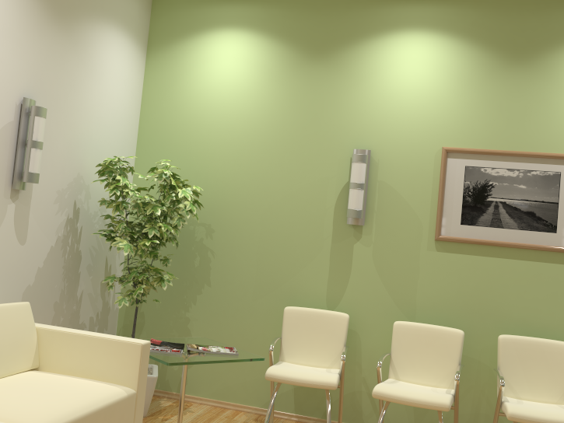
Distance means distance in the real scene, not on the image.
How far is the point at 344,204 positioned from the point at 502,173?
1.18m

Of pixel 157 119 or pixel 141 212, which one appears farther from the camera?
pixel 157 119

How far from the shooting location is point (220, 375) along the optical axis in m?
5.53

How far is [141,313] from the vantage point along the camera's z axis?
573 centimetres

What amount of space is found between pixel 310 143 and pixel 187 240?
129 cm

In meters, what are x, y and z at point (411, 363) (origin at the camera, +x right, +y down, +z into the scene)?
(0.91, 1.06, 4.92)

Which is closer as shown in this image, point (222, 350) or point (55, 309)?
point (222, 350)

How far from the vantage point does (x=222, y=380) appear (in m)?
5.53

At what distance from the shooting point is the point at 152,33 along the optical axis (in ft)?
19.1

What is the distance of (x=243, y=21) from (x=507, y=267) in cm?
283

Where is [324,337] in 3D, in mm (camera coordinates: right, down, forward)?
(314, 926, 5146)

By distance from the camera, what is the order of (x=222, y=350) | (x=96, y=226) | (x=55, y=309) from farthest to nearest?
(x=96, y=226) > (x=55, y=309) > (x=222, y=350)

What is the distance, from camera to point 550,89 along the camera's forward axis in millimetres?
5011

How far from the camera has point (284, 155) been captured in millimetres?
5490

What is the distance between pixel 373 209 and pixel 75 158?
225 cm

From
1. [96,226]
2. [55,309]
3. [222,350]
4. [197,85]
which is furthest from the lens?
[197,85]

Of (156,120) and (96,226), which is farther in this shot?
(156,120)

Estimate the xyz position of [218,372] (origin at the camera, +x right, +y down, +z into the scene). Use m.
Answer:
(-0.50, 1.28, 5.54)

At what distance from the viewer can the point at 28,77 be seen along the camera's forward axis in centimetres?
431

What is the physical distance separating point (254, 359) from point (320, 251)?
48.2 inches

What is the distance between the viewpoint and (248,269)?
18.1ft

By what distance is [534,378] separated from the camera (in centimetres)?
475

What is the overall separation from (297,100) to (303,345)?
6.25 feet
